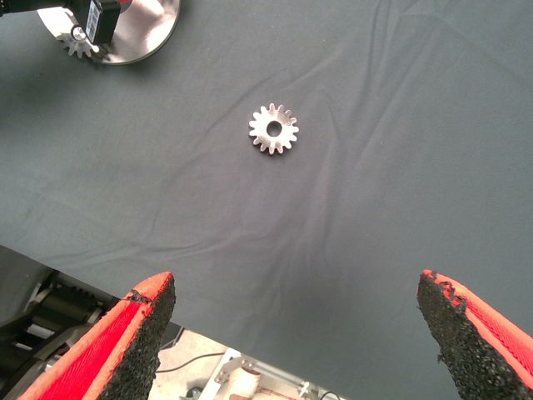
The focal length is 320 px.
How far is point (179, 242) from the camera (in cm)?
35.4
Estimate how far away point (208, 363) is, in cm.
111.6
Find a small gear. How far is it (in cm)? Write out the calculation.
Position in the image: (272, 127)
Edge pixels: (261, 107), (283, 147)
Size in pixels = √((283 − 261)² + (147 − 107)²) = 46 px
Real size ≈ 4.6 cm
Distance = focal length × real size ÷ size in pixels = 320 × 4.6 ÷ 46 = 32.0 cm
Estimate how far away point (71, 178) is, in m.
0.332
